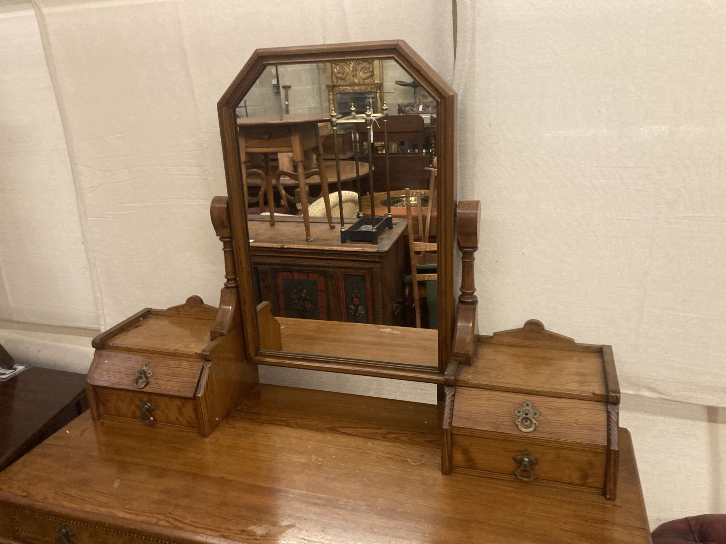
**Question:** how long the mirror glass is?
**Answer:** approximately 0.54 m

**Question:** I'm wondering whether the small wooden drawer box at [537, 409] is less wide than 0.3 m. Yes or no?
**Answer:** yes

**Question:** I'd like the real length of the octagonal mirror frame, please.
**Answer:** approximately 0.58 m

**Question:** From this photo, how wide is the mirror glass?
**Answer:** approximately 0.35 m

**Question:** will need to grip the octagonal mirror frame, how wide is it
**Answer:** approximately 0.40 m

